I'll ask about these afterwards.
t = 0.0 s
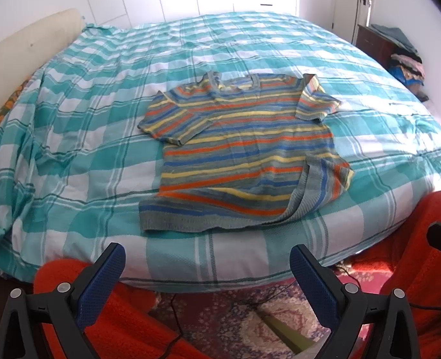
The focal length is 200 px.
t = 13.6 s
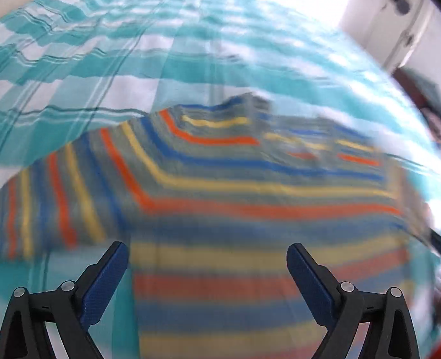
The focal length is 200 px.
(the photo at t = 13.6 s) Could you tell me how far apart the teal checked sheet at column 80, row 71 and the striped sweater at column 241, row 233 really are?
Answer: Around 36.5 centimeters
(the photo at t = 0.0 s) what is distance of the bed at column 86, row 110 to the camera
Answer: Around 52.4 centimeters
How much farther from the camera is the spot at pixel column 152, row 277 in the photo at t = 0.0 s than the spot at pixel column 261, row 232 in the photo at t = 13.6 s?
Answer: 7.6 centimeters
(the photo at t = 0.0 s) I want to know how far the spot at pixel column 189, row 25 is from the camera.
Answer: Around 105.8 centimeters
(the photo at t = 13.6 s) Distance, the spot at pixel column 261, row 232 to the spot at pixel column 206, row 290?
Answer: Around 7.5 centimeters
